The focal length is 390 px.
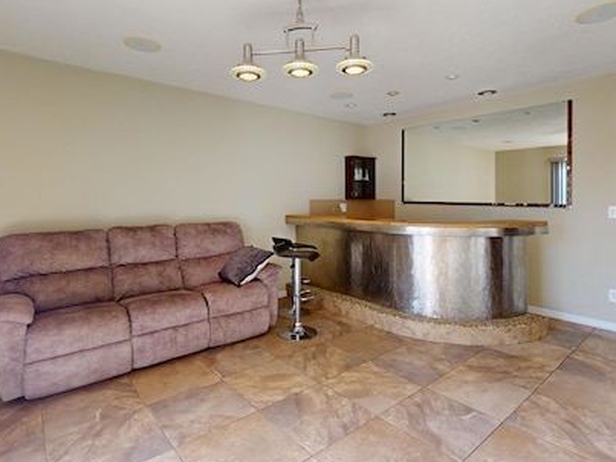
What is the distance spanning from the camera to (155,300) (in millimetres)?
2992

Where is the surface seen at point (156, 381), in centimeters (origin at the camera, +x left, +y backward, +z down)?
(105, -270, 105)

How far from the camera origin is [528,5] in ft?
7.76

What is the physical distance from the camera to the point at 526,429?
2094mm

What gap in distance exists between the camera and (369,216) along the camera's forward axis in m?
5.78

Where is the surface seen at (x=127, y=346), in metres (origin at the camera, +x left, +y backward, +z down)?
(1.28, -2.75, 0.82)

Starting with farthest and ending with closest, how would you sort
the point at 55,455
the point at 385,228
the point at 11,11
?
the point at 385,228, the point at 11,11, the point at 55,455

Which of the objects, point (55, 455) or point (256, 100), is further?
point (256, 100)

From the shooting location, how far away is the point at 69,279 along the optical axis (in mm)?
3013

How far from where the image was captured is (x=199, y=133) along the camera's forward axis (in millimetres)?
4160

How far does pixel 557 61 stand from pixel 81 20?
3692mm

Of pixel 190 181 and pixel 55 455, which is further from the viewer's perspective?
pixel 190 181

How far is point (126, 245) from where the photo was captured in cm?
336

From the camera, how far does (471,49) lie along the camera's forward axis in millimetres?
3038

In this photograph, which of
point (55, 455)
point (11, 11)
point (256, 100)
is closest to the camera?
point (55, 455)

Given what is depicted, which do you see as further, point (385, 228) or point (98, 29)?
point (385, 228)

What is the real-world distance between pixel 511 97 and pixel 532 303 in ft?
7.49

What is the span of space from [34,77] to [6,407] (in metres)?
2.51

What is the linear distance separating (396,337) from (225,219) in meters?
2.24

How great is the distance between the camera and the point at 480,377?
2.71m

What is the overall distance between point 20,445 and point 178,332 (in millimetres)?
1142

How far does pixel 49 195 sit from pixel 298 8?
257cm

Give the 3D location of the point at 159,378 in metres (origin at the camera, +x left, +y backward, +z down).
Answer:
(1.05, -2.74, 1.04)
